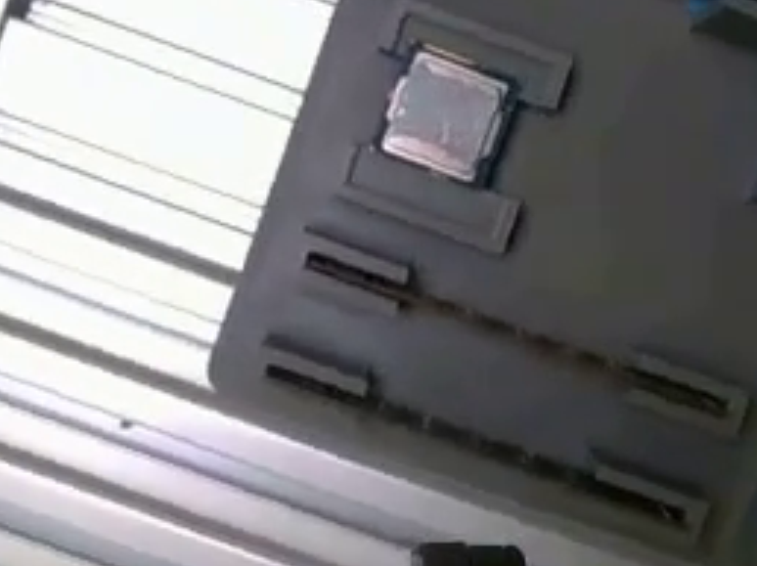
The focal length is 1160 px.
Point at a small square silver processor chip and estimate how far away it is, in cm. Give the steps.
Location: (447, 118)
Endpoints: (391, 95), (501, 137)
Apparent size = sqrt((501 - 391)**2 + (137 - 95)**2) = 118 px
True size ~ 3.6 cm
Distance from the camera = focal length * true size / apparent size = 1160 * 3.6 / 118 = 35.4 cm
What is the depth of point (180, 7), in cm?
37.1
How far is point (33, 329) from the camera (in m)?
0.377
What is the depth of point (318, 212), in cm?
36.3
